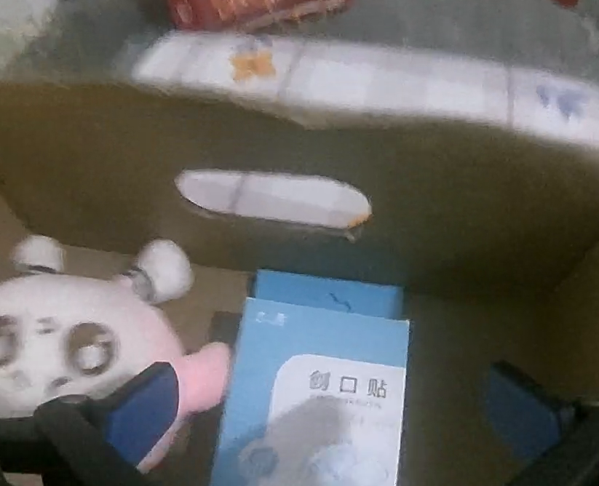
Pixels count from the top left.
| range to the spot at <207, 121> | 19.2 cm |
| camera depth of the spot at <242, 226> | 23.4 cm |
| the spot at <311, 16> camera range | 103.4 cm |
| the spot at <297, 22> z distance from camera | 101.6 cm |
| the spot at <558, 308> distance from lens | 22.0 cm |
